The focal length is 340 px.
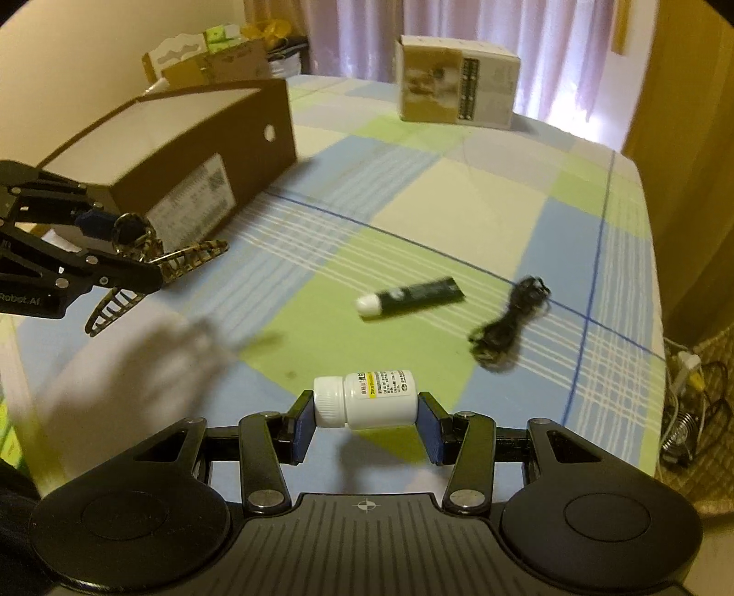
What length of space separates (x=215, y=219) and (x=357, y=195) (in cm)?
15.4

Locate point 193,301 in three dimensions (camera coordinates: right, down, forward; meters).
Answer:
(-0.151, -0.015, 0.276)

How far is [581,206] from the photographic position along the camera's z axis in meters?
0.350

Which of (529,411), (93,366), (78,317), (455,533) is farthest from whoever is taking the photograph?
(78,317)

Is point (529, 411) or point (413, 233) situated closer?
point (529, 411)

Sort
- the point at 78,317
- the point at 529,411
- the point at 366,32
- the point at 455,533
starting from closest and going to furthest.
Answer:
the point at 455,533 < the point at 529,411 < the point at 78,317 < the point at 366,32

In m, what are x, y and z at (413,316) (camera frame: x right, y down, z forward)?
(0.037, -0.002, 0.261)

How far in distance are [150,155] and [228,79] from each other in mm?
1229

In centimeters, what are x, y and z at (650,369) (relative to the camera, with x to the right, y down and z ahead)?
(24.7, 4.4, 21.8)

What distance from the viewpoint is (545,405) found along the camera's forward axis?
210 mm

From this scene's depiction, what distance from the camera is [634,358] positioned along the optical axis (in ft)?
0.740

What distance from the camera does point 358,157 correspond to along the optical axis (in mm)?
412

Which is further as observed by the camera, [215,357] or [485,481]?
[215,357]

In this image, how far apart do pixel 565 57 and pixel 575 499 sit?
5.026ft

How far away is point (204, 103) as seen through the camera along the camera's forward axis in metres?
0.381

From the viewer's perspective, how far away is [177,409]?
216 mm

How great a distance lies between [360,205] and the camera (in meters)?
0.349

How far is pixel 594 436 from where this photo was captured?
19.2 cm

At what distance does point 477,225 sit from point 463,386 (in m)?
0.178

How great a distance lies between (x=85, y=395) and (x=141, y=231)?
0.530 feet

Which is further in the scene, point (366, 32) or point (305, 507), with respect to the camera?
point (366, 32)

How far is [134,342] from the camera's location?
0.823ft

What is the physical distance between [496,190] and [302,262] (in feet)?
0.792
